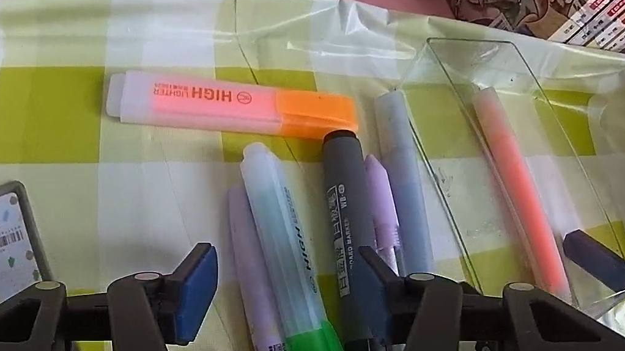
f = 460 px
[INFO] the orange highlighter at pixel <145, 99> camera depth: 19.4 cm
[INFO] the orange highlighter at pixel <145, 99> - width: 2.3 cm
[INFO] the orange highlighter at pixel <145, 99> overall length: 11.8 cm
